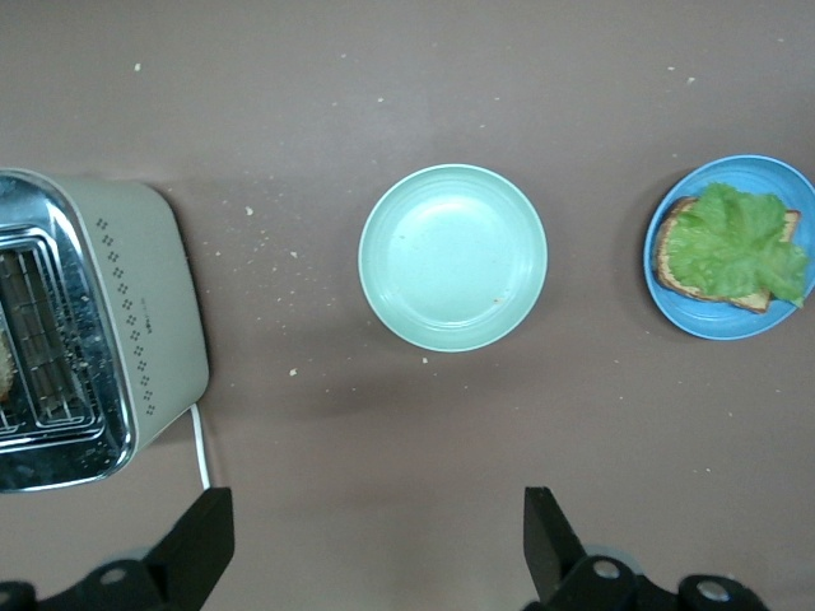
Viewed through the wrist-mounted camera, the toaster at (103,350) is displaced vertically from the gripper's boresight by 1.4 centimeters up.
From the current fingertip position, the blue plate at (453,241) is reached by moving 5.5 centimeters to the right, 10.5 centimeters up and 38.0 centimeters forward.
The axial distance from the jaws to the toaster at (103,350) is 20.7 centimeters.
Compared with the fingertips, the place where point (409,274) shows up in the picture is higher.
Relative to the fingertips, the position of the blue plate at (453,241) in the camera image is higher.
